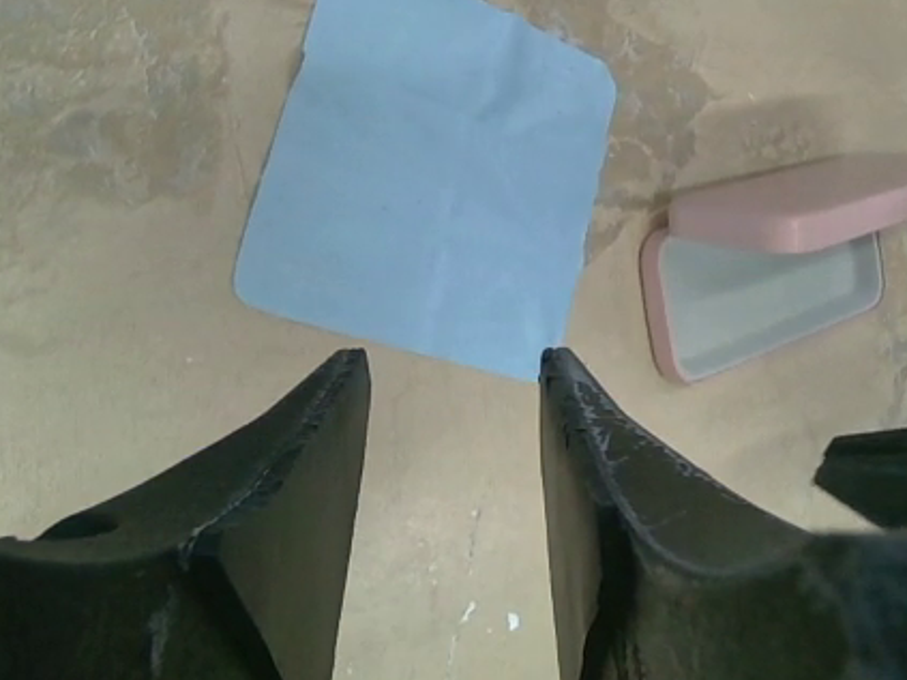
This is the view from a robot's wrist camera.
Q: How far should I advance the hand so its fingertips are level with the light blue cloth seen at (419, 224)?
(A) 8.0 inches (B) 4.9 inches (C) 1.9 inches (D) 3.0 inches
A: (B) 4.9 inches
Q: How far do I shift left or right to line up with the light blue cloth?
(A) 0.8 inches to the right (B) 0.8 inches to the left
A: (B) 0.8 inches to the left
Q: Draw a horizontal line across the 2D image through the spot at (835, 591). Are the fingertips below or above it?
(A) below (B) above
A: (B) above
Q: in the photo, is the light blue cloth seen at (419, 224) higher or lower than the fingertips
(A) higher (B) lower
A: (A) higher
